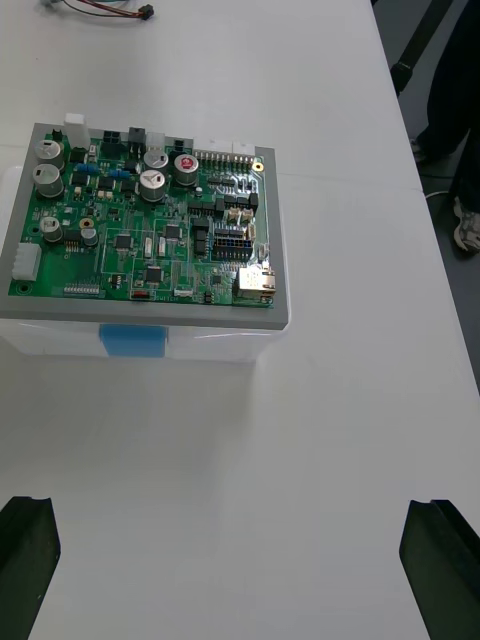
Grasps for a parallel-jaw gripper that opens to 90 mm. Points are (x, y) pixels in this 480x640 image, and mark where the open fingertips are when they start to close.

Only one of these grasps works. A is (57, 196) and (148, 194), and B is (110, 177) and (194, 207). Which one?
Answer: B

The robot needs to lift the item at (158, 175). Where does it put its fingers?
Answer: [[129, 191], [174, 190]]

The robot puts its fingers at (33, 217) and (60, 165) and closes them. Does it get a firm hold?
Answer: No

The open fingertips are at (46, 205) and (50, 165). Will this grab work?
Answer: No

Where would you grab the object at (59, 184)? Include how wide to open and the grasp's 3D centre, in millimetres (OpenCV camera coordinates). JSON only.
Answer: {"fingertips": [[13, 183], [87, 188]], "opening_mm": 50, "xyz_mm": [-130, -95, 276]}

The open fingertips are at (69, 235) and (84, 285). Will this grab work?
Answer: No

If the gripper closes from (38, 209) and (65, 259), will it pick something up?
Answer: Yes

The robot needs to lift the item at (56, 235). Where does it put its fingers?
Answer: [[42, 216], [69, 249]]

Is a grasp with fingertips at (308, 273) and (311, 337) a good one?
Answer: No

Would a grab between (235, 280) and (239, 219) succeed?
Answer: No

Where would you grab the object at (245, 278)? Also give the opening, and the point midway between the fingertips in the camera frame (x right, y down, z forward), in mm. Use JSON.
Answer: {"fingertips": [[253, 260], [254, 313]], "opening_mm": 41, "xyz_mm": [13, -24, 270]}

